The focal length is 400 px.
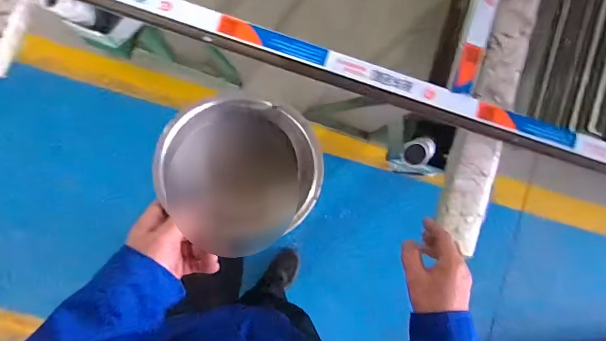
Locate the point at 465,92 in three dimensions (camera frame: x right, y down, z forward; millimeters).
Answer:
(231, -112, 572)

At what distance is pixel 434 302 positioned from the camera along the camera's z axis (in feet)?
1.556

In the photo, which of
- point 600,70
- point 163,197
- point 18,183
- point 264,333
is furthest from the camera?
point 18,183

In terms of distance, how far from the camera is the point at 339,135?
134.6 cm

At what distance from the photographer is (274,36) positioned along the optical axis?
557 mm

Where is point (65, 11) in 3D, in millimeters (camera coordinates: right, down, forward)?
(-449, -301, 759)

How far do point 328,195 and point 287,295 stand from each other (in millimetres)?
358

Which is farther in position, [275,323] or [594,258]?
[594,258]

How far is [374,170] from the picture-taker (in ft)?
4.348

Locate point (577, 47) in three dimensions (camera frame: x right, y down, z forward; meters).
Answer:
(0.859, -0.385, 1.257)

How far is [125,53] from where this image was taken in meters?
0.942

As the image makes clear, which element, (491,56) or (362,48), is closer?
(491,56)

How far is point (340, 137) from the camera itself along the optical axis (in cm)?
134.6

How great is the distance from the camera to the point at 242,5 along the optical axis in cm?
159.5

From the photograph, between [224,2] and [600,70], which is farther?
[224,2]

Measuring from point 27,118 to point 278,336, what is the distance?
4.517ft

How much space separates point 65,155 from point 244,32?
4.036ft

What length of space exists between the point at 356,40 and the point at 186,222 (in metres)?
1.244

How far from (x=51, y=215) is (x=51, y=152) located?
0.249m

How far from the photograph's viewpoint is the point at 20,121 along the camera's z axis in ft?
4.711

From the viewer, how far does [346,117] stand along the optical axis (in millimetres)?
1351

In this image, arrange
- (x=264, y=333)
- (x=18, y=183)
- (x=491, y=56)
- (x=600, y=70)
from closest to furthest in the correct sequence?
(x=264, y=333) → (x=491, y=56) → (x=600, y=70) → (x=18, y=183)

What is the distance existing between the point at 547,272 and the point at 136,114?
1702 mm
